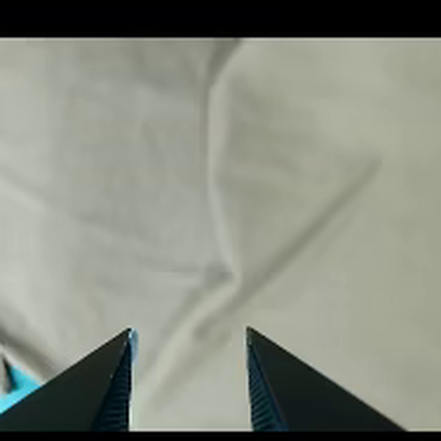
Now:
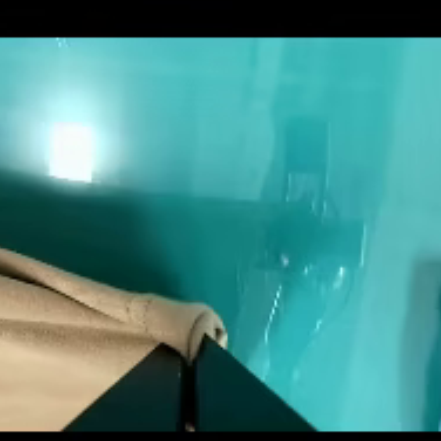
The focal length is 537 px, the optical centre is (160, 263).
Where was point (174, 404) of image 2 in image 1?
on the gripper
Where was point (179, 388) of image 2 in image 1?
on the gripper
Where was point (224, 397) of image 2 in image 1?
on the gripper
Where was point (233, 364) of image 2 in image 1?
on the gripper
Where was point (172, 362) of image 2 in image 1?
on the gripper
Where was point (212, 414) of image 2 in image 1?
on the gripper
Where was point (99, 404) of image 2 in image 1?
on the gripper
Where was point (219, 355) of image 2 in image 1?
on the gripper
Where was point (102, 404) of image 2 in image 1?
on the gripper
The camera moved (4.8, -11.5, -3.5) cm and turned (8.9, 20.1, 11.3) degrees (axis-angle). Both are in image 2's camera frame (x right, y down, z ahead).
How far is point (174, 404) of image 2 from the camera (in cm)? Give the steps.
Match in image 1: it moves with the camera, so can't triangulate
Estimated depth ≈ 11.7 cm
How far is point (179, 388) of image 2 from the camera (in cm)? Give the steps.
Match in image 1: it moves with the camera, so can't triangulate
Estimated depth ≈ 12.5 cm
